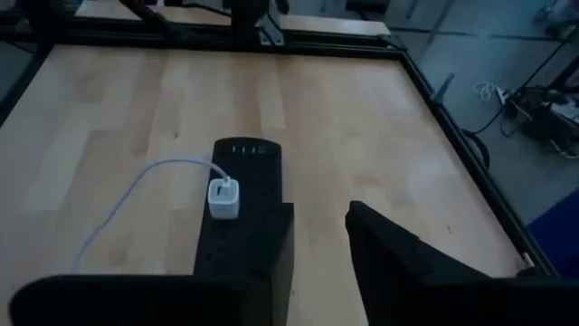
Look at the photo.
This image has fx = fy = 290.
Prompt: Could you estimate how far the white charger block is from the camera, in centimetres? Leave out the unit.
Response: 33.0

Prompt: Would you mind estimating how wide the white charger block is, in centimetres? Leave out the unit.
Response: 3.5

